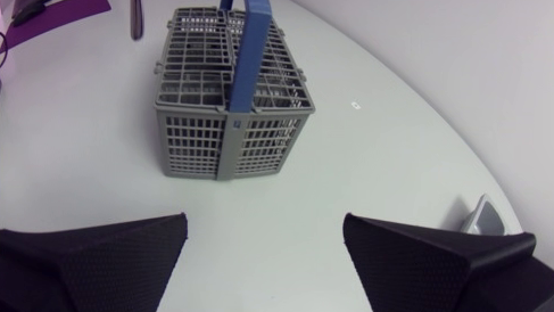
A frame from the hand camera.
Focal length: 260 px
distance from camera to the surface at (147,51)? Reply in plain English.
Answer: Looks like 16.6 inches.
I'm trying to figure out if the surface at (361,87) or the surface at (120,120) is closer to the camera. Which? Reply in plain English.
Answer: That's the surface at (120,120).
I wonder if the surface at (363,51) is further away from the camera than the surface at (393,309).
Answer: Yes
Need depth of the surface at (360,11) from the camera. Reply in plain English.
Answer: 25.1 inches, roughly.
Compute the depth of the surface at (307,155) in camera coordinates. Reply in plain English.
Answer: Somewhere near 14.5 inches.
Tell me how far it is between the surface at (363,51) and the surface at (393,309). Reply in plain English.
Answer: approx 27.9 inches
